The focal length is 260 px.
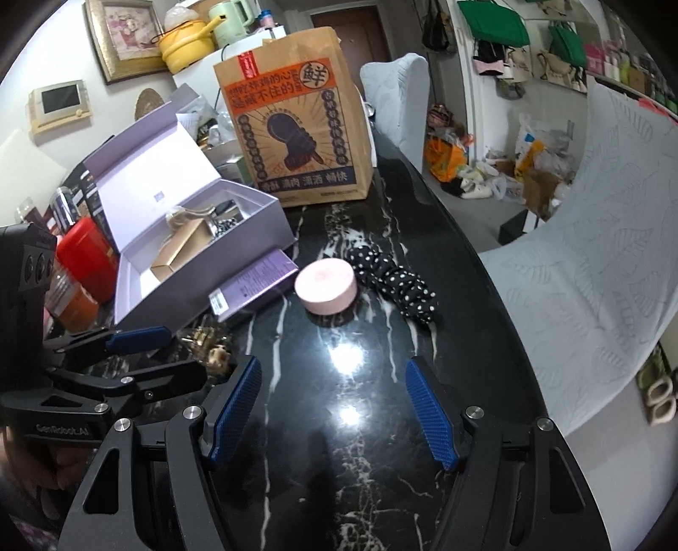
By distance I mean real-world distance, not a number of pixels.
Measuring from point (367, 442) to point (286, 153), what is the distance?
320mm

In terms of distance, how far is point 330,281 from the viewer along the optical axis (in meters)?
0.208

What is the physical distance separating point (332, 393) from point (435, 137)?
6.619 feet

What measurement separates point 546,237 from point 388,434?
65.5 centimetres

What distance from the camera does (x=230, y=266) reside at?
258 millimetres

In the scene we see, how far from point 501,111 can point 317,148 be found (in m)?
1.937

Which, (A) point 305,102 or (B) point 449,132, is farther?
(B) point 449,132

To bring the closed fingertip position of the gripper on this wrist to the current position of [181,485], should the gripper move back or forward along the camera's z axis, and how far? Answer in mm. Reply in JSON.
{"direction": "back", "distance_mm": 87}

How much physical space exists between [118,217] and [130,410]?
0.431 m

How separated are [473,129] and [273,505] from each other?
2104 millimetres

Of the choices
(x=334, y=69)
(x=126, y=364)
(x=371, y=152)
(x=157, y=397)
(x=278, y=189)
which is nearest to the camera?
(x=157, y=397)

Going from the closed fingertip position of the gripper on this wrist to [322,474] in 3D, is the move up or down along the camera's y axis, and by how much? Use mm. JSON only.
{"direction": "down", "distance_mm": 76}

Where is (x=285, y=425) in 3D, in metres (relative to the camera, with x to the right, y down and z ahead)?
(-0.033, 0.093, 0.158)

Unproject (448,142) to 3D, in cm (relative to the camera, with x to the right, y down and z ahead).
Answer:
(81.7, -104.2, 151.1)

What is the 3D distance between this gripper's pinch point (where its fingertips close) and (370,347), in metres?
0.061

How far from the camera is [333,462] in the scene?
13.5cm

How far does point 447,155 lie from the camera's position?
5.062 ft

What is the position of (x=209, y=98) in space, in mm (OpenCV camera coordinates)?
(-512, -786, 771)

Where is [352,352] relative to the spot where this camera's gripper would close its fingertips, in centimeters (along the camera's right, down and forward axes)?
(1.2, 0.9, 5.7)

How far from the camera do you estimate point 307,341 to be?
0.663ft

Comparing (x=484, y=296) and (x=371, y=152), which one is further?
(x=371, y=152)

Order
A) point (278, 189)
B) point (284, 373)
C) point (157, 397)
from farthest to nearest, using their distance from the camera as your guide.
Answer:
1. point (278, 189)
2. point (284, 373)
3. point (157, 397)

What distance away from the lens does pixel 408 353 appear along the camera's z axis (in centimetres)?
17.4

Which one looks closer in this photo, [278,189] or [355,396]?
[355,396]

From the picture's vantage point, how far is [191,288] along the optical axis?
0.780ft

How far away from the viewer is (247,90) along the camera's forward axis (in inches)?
9.28

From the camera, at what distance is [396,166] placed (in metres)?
0.385
